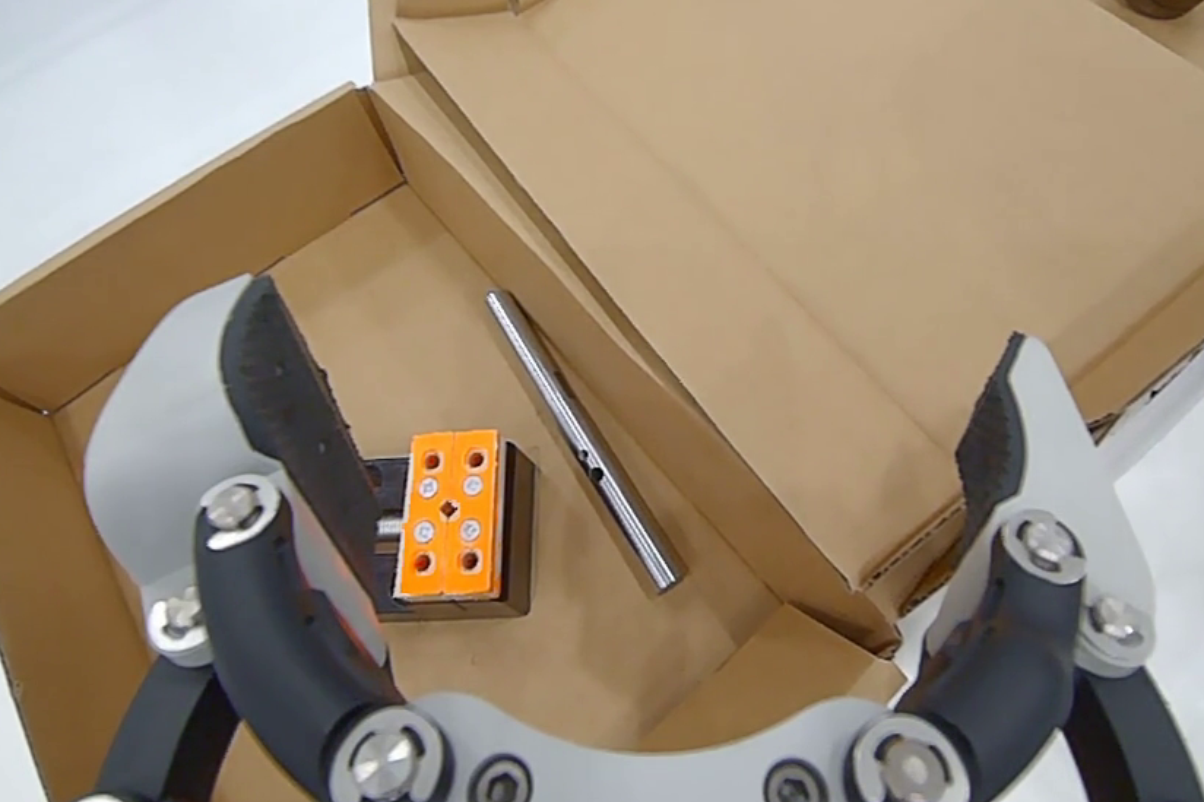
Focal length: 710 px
<question>Would a 7.1 centimeters slot accommodate the orange block located at <453, 517> widthwise? True or false?</question>
<answer>True</answer>
<question>how far between the orange block located at <453, 517> and the thin metal rod located at <580, 440>
I need it in centimetres. Leave out the unit.</question>
<answer>6.6</answer>
<question>Who is nearer to the camera, the thin metal rod located at <580, 440> or the orange block located at <453, 517>?</question>
<answer>orange block</answer>
<question>wondering how long the orange block located at <453, 517> is
I need it in centimetres. Leave out the unit.</question>
<answer>5.6</answer>
